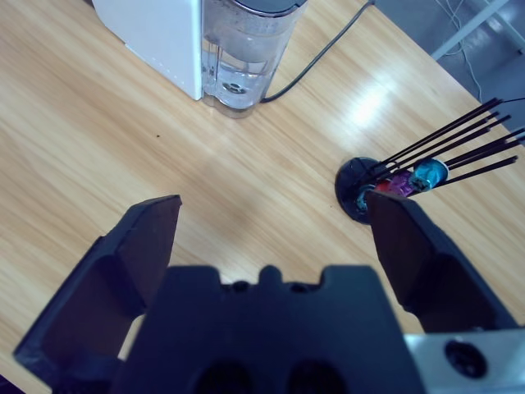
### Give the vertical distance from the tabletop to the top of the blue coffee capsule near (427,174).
Its top is 14.0 cm up.

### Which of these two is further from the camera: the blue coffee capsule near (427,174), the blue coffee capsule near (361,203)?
Farther: the blue coffee capsule near (361,203)

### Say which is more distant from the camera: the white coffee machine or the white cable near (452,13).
My answer is the white cable.

